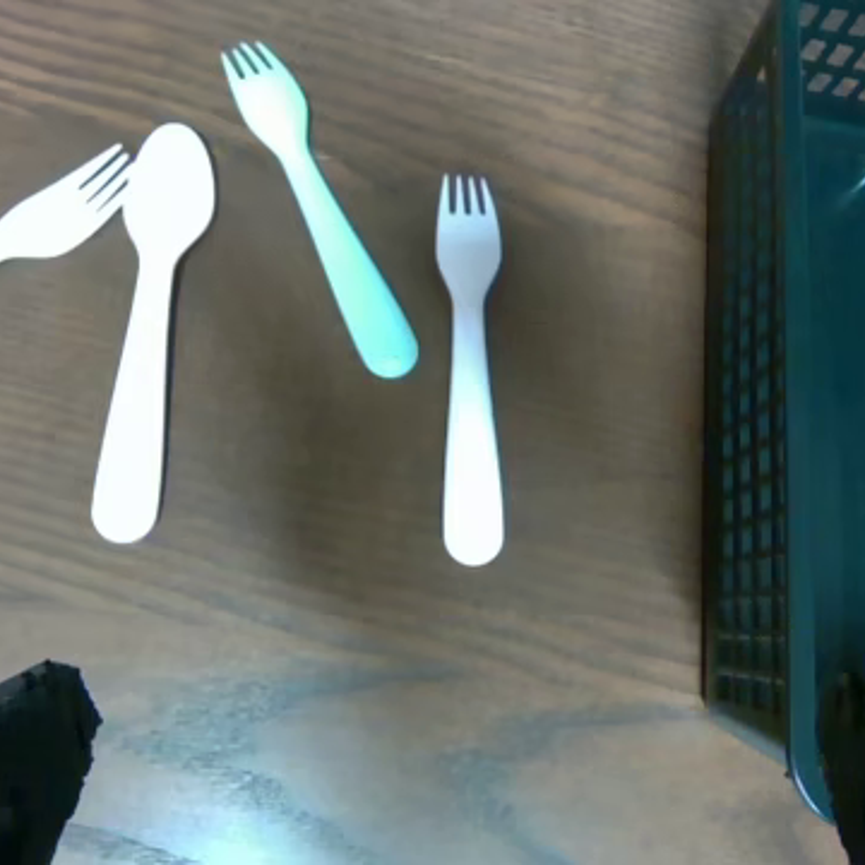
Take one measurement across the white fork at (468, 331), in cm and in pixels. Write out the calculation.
True span ~ 15.8 cm
Edges: (467, 178), (471, 565)
Span in pixels = sqrt((471 - 467)**2 + (565 - 178)**2) = 387 px
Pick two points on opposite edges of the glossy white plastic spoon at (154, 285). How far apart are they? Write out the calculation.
True span ~ 16.6 cm
Edges: (108, 538), (184, 125)
Span in pixels = sqrt((184 - 108)**2 + (538 - 125)**2) = 420 px
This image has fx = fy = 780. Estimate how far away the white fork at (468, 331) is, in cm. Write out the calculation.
Depth = focal length * true span / span in pixels = 780 * 15.8 / 387 = 31.8 cm
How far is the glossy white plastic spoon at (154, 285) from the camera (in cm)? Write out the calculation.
Depth = focal length * true span / span in pixels = 780 * 16.6 / 420 = 30.8 cm
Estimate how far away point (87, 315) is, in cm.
29.3
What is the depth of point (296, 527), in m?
0.284
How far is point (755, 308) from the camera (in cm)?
26.9
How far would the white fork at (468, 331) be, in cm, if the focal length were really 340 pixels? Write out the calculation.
Depth = focal length * true span / span in pixels = 340 * 15.8 / 387 = 13.9 cm
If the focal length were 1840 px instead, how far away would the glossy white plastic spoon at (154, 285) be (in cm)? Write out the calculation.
Depth = focal length * true span / span in pixels = 1840 * 16.6 / 420 = 72.7 cm
